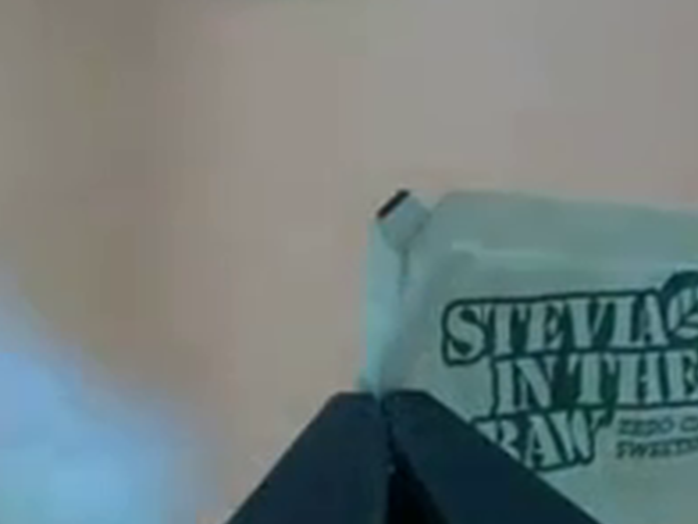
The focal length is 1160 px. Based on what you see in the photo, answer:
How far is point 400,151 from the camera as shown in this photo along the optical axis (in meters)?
0.264

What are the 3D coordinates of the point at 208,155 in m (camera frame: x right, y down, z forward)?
(-0.035, -0.026, 0.281)

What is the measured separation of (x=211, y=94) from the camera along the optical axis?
0.286 metres

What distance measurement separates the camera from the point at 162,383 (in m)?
0.269

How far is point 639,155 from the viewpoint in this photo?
245mm

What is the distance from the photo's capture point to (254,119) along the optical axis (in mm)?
279

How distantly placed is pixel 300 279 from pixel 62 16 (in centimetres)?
10.8

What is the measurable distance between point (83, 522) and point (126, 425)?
0.024 m

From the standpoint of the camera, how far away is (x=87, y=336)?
11.04 inches

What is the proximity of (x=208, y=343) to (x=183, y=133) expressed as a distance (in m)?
0.055

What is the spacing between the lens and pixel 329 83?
0.275 metres

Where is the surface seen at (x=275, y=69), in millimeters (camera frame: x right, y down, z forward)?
(-19, -47, 281)

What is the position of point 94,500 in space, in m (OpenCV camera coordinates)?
(-0.060, 0.056, 0.266)

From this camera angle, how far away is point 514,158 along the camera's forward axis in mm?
254

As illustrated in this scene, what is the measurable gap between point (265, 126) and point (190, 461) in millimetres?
81

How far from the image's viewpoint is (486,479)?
0.279 ft
